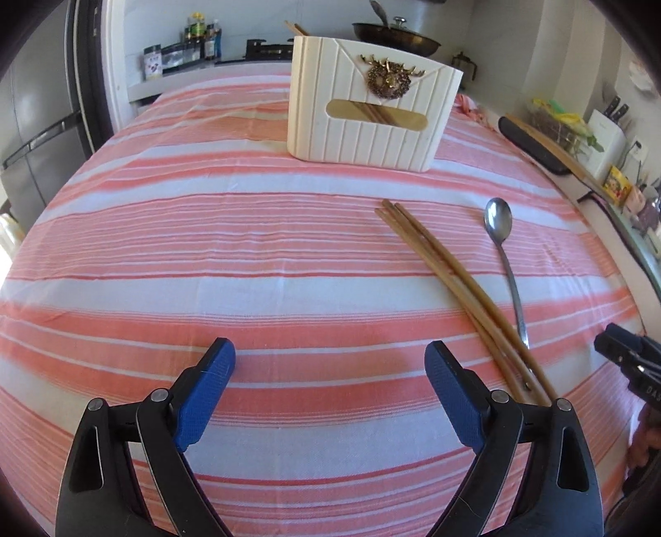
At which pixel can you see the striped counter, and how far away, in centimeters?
(206, 256), 14.4 centimeters

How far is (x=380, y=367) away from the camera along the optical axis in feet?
0.38

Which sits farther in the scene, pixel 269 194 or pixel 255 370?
pixel 269 194

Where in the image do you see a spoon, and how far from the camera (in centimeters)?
[498, 220], 19.2 centimeters

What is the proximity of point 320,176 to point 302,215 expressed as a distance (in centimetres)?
5.5

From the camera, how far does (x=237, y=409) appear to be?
0.314 ft

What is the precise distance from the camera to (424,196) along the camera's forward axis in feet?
0.70

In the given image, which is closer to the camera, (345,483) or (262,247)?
(345,483)

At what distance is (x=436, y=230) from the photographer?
0.614 feet

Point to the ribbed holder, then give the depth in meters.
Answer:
(367, 124), 0.200 meters

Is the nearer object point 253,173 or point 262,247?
point 262,247

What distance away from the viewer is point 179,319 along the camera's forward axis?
0.12m

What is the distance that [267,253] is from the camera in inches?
5.98

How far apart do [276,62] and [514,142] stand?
0.61 metres

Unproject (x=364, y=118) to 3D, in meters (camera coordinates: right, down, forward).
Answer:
(0.033, -0.138, 0.196)

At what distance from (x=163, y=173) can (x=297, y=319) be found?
20.0 centimetres

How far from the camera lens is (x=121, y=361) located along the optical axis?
0.10 metres

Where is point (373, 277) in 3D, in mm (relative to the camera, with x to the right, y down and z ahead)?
(27, 3, 150)

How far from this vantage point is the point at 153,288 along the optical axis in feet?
0.41

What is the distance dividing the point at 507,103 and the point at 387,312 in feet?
3.36
